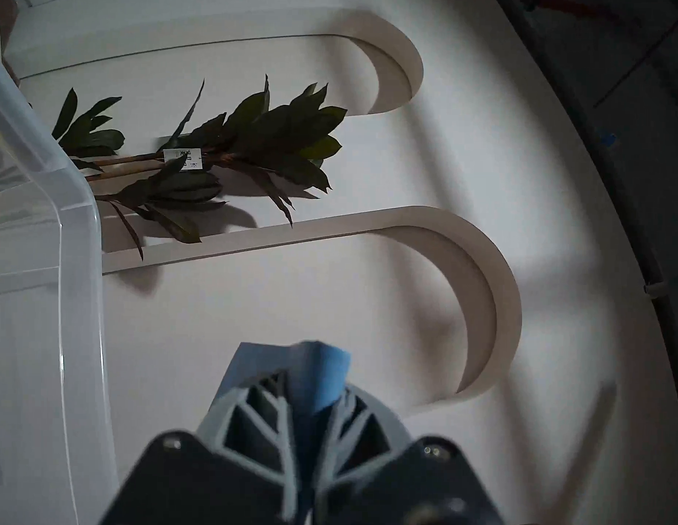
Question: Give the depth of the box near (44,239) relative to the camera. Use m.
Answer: approx. 0.32 metres

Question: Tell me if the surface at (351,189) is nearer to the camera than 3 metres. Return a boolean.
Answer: true

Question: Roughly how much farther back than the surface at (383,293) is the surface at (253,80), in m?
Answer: approx. 0.26 metres

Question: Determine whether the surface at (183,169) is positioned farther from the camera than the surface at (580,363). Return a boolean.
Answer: false

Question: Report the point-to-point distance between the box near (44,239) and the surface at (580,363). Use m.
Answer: approx. 1.77 metres

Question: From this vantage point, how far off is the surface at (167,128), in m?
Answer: approx. 1.62 metres

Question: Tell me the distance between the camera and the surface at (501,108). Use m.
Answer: approx. 1.81 metres

